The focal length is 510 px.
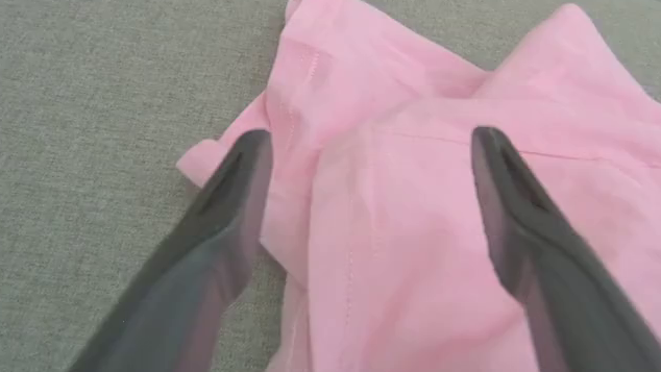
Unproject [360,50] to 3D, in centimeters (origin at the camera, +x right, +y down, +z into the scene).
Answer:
(1.4, -6.6, 24.3)

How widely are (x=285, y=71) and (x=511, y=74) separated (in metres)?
0.10

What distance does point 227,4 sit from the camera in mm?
273

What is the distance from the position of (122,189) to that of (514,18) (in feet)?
0.82

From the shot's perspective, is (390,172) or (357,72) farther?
(357,72)

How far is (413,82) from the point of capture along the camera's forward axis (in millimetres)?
247

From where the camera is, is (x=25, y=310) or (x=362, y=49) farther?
(x=362, y=49)

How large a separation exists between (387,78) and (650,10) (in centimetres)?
25.0

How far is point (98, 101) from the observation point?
22.5cm

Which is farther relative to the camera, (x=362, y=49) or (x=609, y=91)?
(x=362, y=49)

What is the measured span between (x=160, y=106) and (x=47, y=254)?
75mm

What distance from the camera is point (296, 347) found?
15.9 cm

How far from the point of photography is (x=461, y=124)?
0.19 m

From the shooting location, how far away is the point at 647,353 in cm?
6.5

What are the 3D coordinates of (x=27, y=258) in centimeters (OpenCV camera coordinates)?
(-10.6, 2.5, 18.6)

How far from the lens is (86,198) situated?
20.0 cm

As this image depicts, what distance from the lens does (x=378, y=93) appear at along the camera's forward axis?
23.2 centimetres

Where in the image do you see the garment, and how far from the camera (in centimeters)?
[625,253], 16.3 centimeters
